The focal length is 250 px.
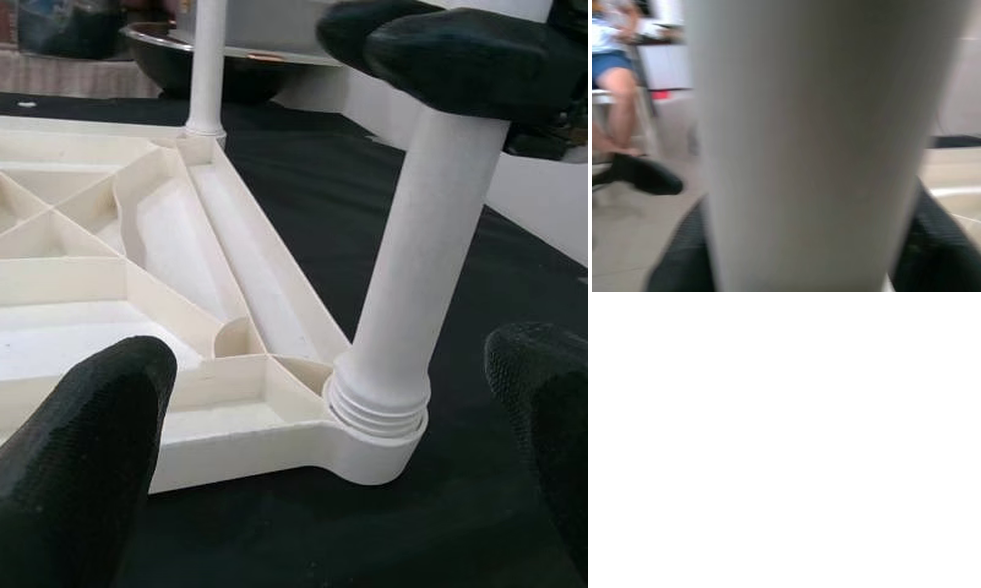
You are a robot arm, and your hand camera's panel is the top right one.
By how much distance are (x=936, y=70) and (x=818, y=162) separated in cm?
2.9

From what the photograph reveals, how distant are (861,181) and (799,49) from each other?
0.098ft

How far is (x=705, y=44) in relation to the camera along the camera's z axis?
0.155 ft

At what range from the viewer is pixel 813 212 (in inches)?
2.20

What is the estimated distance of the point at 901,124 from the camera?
5.0cm

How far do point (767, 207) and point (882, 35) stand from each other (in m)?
0.042

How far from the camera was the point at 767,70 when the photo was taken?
0.148 ft

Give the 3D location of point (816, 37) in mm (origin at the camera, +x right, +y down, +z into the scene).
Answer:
(5, -18, 42)

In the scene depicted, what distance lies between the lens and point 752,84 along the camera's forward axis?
4.7 centimetres

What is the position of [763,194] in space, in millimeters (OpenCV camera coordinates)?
(-5, 11, 56)

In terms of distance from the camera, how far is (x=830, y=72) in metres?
0.044

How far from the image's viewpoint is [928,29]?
43 millimetres

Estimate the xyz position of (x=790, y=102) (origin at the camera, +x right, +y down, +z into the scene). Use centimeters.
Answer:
(0.1, -0.8, 4.7)

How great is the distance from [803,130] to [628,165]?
0.763 ft

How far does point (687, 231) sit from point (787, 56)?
0.052m

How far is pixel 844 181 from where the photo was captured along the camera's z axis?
0.052 m

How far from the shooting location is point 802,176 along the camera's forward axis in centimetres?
5.3
